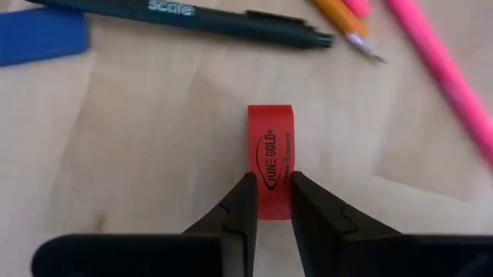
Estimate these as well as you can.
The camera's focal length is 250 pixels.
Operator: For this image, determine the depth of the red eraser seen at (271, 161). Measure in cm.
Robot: The range from the camera to the red eraser seen at (271, 161) is 10.0 centimeters.
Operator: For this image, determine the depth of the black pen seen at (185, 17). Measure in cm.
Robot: The range from the camera to the black pen seen at (185, 17) is 10.9 centimeters.
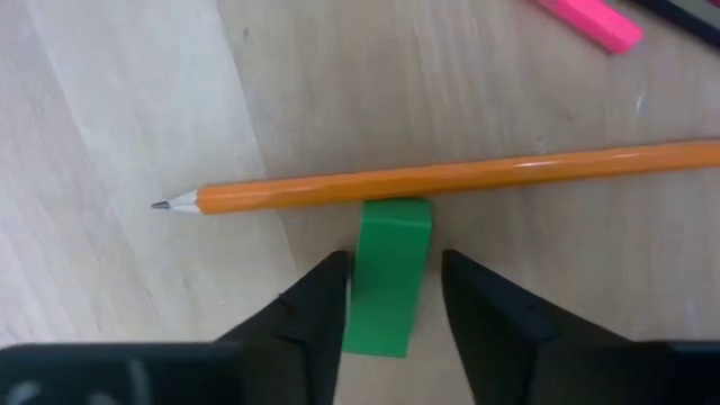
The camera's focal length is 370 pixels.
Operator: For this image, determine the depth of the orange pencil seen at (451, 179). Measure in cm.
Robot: The range from the camera to the orange pencil seen at (451, 179) is 9.4 centimeters.
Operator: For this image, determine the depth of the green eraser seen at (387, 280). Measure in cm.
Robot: The range from the camera to the green eraser seen at (387, 280) is 9.2 centimeters.
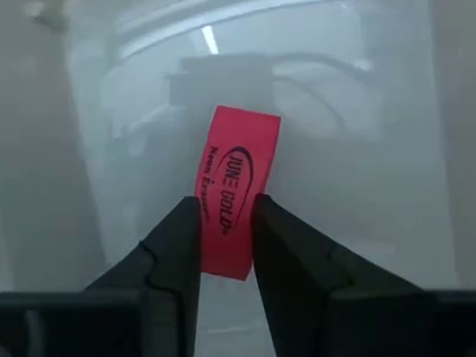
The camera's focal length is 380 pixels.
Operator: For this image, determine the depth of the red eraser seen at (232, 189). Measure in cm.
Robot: The range from the camera to the red eraser seen at (232, 189) is 10.5 centimeters.
